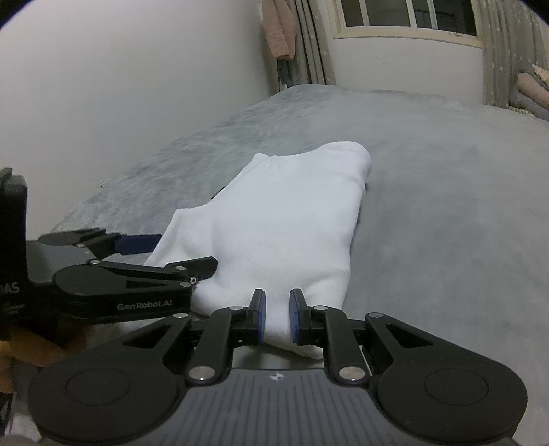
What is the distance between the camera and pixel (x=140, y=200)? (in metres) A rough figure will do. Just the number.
0.37

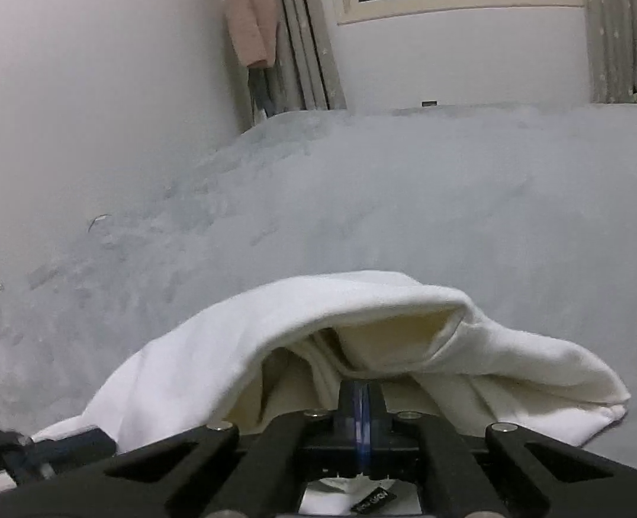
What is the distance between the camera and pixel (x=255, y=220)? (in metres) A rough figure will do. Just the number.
0.63

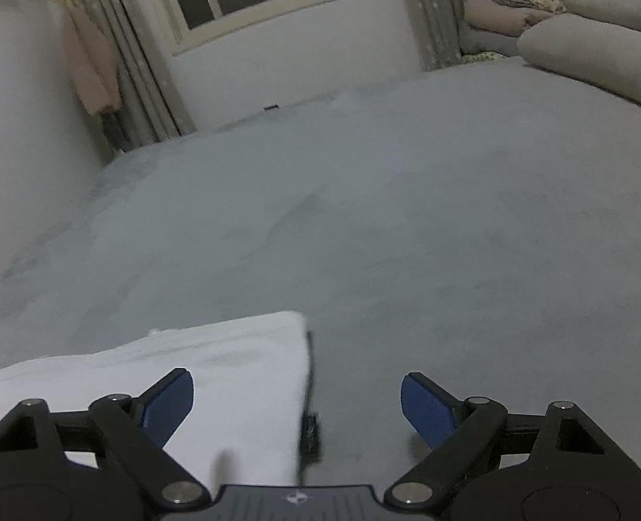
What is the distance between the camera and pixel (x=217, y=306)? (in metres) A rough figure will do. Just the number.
0.32

